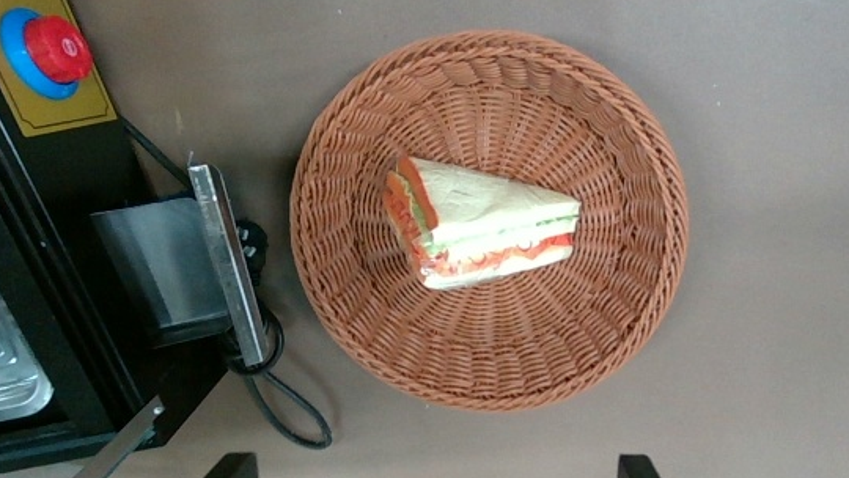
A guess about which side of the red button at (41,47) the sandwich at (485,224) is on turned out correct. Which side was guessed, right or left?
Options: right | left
right

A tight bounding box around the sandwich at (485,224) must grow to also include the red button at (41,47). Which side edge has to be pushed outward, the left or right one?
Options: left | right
left

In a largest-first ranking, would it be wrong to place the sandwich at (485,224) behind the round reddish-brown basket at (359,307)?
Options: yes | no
no

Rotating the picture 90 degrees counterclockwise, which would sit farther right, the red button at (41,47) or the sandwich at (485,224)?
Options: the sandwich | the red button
the sandwich

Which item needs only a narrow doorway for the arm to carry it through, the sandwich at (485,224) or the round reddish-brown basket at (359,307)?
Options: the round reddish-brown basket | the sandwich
the sandwich

